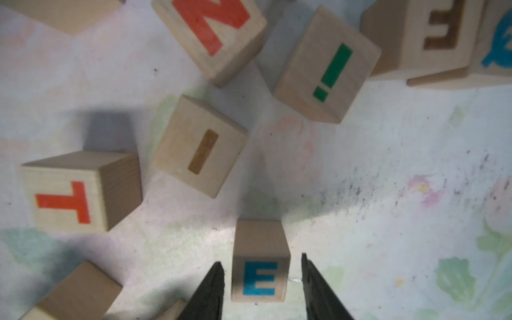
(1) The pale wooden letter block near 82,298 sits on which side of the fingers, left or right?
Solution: Looks like left.
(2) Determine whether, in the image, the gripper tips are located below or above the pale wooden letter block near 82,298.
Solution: In the image, the gripper tips are above the pale wooden letter block near 82,298.
